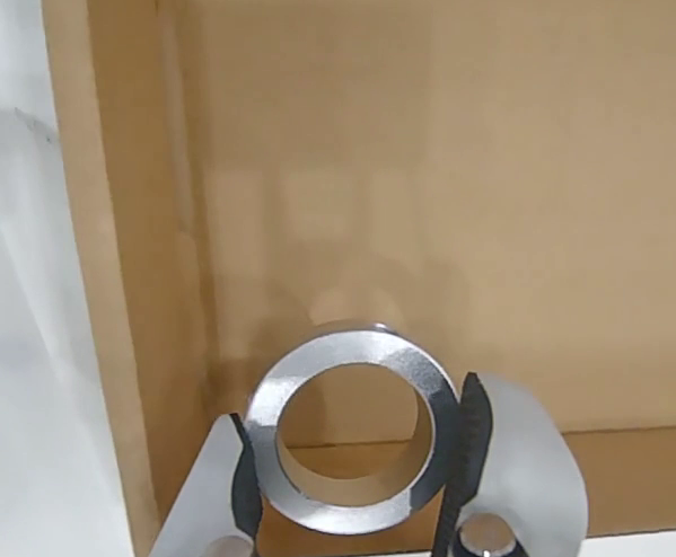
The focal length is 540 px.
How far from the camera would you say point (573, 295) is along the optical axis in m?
0.189

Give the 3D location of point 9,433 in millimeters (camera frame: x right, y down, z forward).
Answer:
(-115, 55, 186)

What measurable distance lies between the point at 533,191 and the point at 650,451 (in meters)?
0.104

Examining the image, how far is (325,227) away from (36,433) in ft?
0.402

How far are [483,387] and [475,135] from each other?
0.328 ft

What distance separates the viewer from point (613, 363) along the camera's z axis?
19.3 cm

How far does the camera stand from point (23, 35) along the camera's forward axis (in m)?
0.170

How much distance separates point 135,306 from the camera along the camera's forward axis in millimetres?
124

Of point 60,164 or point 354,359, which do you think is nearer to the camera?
point 354,359

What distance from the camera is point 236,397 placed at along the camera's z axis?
186 mm

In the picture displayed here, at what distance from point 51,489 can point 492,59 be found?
21.0cm

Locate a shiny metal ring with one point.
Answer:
(354, 511)

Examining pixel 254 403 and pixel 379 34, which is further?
pixel 379 34

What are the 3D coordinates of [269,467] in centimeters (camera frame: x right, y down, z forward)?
(-1.5, 4.2, 11.3)

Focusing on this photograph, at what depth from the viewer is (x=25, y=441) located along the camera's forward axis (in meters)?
0.186

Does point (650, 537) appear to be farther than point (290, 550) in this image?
Yes

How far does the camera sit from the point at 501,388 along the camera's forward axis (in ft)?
0.352

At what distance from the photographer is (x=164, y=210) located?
157mm
